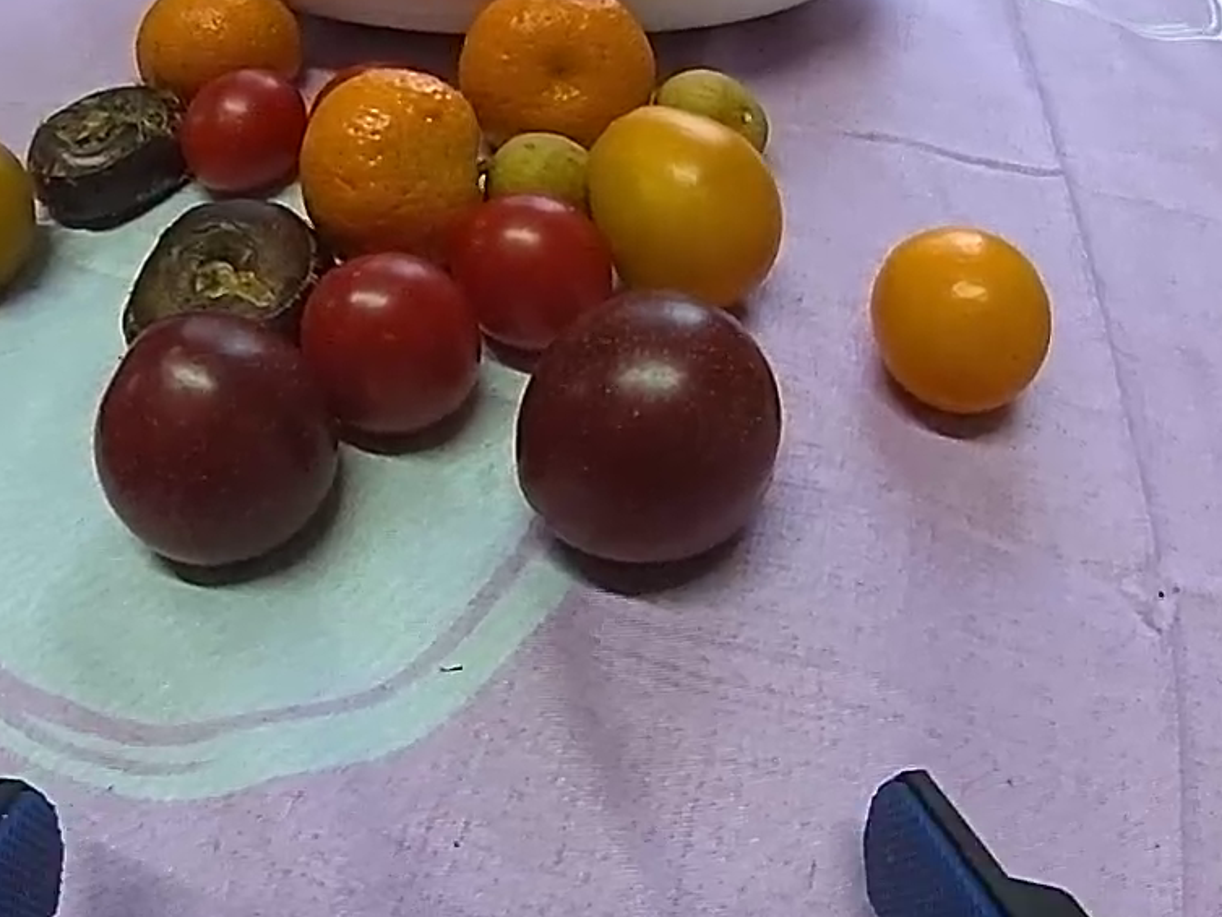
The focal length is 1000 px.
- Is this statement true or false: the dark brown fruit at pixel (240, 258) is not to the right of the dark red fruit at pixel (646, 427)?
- true
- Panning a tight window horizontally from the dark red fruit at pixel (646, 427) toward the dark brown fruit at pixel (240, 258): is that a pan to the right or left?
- left
